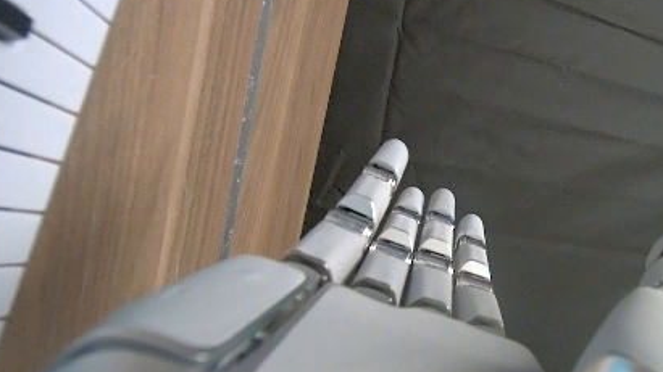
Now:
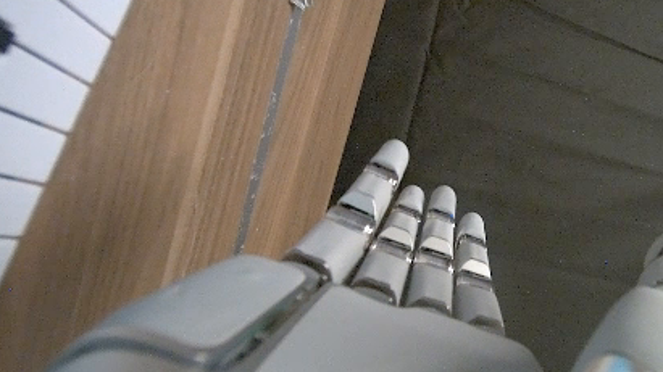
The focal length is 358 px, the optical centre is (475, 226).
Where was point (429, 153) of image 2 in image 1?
[408, 132]
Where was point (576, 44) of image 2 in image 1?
[547, 16]
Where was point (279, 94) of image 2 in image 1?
[257, 77]
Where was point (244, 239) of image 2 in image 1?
[232, 223]
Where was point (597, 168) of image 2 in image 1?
[572, 139]
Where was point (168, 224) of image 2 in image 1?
[161, 209]
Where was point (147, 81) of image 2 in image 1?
[133, 66]
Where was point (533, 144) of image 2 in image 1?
[509, 118]
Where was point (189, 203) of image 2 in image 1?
[179, 188]
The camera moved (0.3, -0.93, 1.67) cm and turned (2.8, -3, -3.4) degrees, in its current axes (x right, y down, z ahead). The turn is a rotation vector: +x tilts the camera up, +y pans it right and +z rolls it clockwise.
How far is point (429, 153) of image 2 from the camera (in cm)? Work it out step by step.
Same point in image 1: (408, 132)
Lens distortion: small
Corrected for the turn = (408, 132) rotated by (-2.8, 3, 3.4) degrees = (433, 148)
Shift in y = 148 - 153 = -5 px, too small to triangulate
Estimated depth: about 59.9 cm
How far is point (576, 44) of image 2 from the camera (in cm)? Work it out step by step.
Same point in image 1: (547, 16)
Lens distortion: small, but non-square pixels can throw off triangulation
Estimated depth: about 60.0 cm
